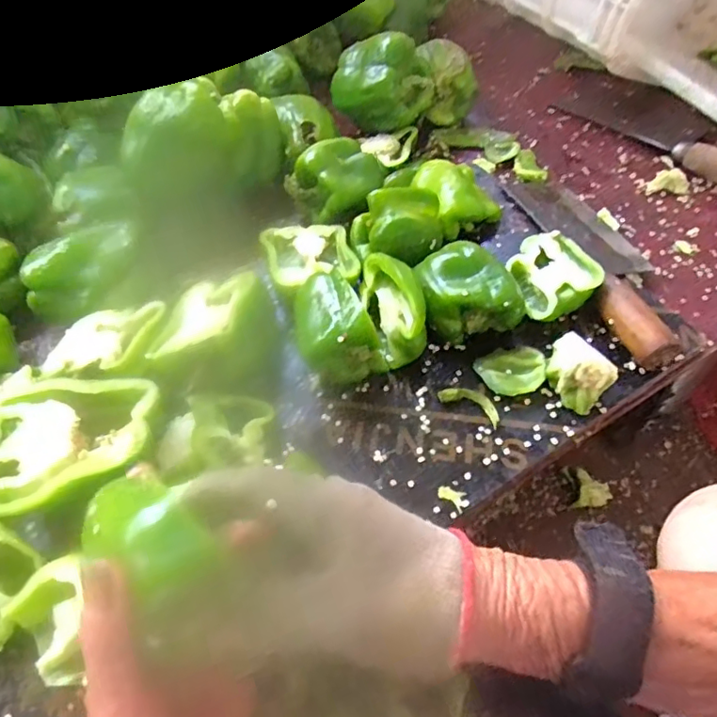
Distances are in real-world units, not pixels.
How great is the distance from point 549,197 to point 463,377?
255 mm

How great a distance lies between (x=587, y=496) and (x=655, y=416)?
0.15m

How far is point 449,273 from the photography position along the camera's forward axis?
1.467 ft

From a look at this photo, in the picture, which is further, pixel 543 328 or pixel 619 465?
pixel 619 465

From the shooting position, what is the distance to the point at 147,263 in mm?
516

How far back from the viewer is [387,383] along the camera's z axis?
443 millimetres

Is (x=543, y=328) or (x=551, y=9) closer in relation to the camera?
(x=543, y=328)

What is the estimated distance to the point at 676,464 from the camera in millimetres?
787

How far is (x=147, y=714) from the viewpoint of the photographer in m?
0.21

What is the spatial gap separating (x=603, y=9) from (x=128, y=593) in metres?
0.72

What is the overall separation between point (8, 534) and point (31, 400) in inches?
3.59

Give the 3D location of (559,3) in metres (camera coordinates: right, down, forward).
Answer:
(0.241, -0.427, 0.673)

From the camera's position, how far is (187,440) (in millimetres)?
400

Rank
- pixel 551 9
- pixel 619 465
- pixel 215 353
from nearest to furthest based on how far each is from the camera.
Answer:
1. pixel 215 353
2. pixel 551 9
3. pixel 619 465

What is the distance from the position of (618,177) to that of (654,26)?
0.38 m

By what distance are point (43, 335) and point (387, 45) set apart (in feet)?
1.50

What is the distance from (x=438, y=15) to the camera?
0.86 meters

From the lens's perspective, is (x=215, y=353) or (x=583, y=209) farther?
(x=583, y=209)

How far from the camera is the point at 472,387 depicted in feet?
1.43

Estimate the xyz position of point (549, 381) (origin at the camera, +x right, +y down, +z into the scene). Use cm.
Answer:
(14.7, 1.8, 43.4)

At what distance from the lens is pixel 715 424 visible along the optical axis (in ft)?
2.67

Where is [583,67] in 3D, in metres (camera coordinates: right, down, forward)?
(0.309, -0.399, 0.768)

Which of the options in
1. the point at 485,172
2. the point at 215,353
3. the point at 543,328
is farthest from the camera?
the point at 485,172
